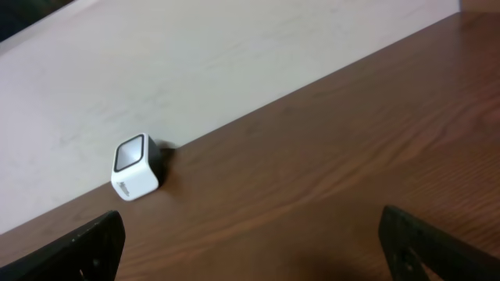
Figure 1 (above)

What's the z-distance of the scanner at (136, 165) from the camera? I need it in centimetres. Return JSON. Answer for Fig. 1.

{"result_cm": 48.7}

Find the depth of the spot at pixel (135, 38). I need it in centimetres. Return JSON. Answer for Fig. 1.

{"result_cm": 50.5}

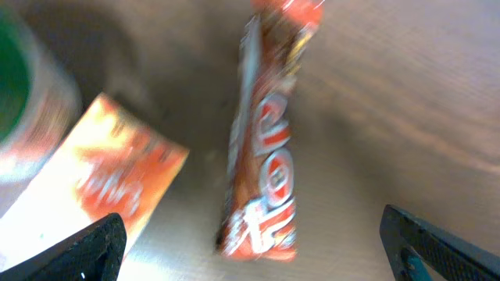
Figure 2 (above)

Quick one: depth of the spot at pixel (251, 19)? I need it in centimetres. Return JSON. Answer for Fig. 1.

{"result_cm": 50.9}

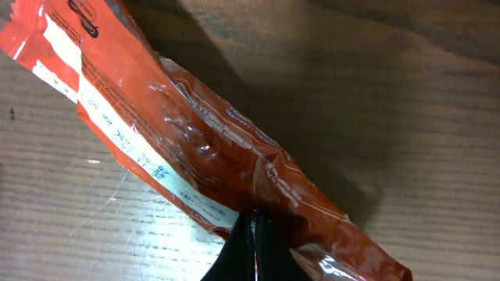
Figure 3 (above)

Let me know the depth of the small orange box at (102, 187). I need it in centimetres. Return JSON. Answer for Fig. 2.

{"result_cm": 11.9}

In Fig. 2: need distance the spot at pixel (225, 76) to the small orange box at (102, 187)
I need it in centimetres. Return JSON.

{"result_cm": 10.2}

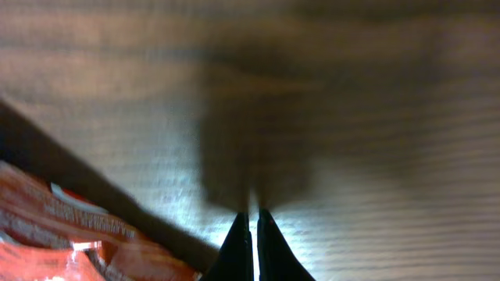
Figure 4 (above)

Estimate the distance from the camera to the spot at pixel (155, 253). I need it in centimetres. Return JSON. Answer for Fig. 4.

{"result_cm": 10.8}

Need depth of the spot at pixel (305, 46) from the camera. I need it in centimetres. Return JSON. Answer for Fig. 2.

{"result_cm": 20.0}

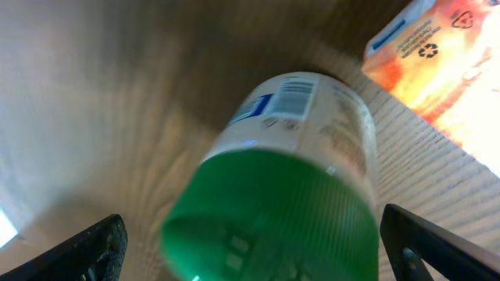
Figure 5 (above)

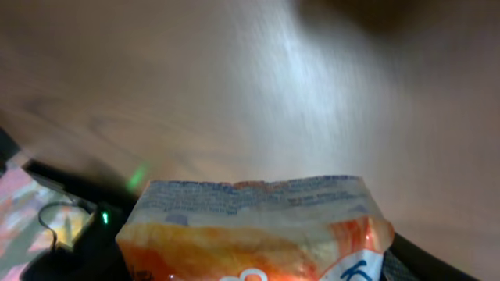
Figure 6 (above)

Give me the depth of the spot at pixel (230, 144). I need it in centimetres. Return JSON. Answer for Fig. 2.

{"result_cm": 17.1}

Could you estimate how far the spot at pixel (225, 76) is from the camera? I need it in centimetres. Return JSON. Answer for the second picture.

{"result_cm": 17.5}

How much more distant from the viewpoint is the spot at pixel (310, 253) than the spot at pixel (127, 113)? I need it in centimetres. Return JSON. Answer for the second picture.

{"result_cm": 2.9}

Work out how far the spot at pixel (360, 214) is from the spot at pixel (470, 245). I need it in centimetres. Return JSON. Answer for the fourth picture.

{"result_cm": 4.7}

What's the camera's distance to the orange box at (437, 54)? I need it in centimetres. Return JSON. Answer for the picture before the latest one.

{"result_cm": 7.7}

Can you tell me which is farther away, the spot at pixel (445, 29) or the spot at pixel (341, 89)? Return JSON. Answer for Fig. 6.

{"result": "spot at pixel (341, 89)"}

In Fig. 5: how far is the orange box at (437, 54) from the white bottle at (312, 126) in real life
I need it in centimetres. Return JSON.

{"result_cm": 4.3}

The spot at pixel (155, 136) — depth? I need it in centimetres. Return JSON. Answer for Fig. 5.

{"result_cm": 19.7}

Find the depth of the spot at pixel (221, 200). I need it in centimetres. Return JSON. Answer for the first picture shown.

{"result_cm": 39.9}

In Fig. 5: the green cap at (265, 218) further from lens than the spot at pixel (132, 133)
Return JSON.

{"result": false}

